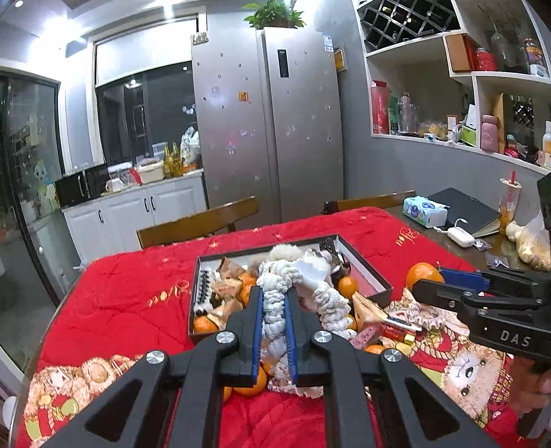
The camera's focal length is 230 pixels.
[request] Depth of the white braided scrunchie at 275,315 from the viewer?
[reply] About 0.103 metres.
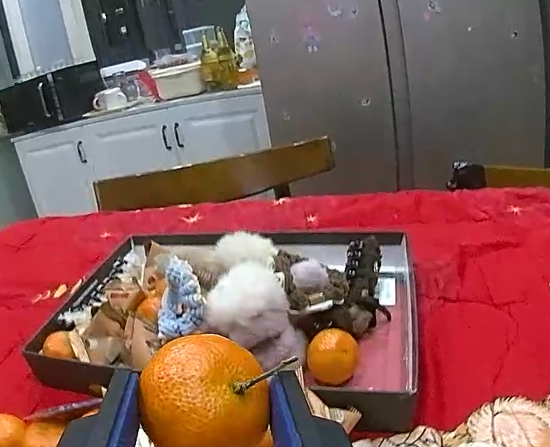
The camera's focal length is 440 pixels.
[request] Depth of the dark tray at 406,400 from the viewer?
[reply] About 0.244 metres.
